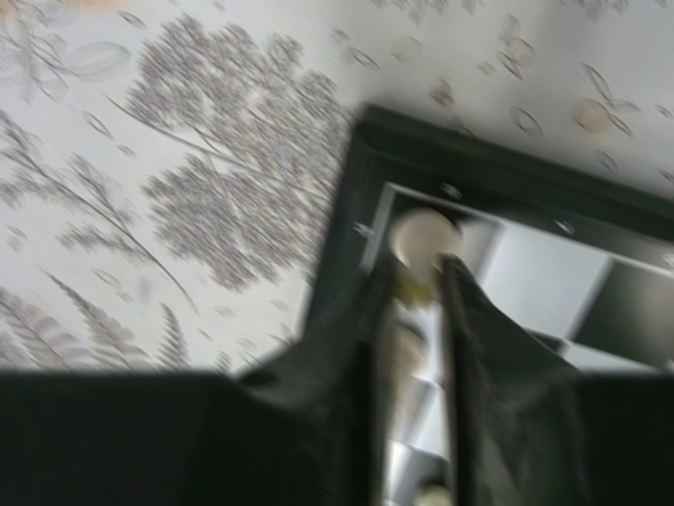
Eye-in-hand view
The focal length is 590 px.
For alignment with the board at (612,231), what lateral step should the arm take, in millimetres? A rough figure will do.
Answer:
right by 53
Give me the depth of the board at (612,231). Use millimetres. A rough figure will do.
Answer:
158
